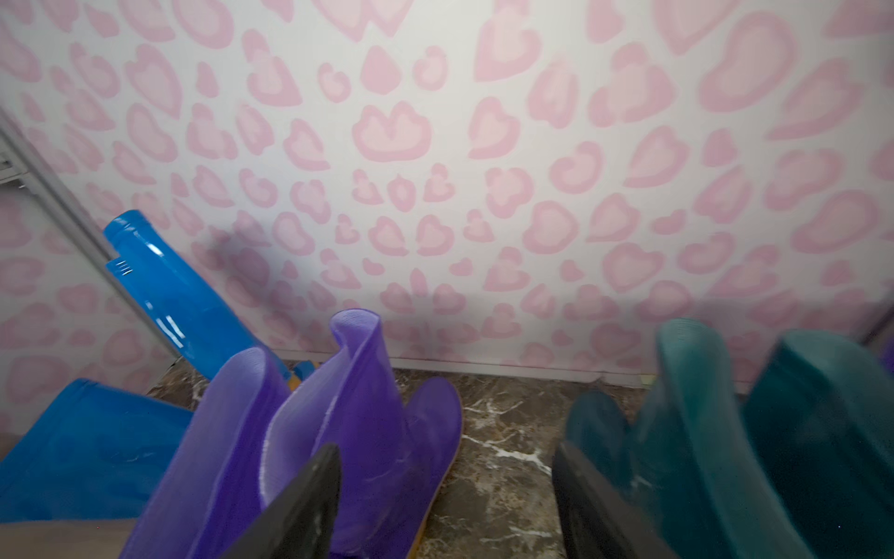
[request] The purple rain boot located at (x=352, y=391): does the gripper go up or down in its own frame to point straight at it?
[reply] down
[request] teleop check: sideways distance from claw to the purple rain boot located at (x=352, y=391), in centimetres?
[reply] 7.0 left
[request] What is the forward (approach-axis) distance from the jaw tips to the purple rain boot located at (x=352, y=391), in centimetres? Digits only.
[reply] 11.2
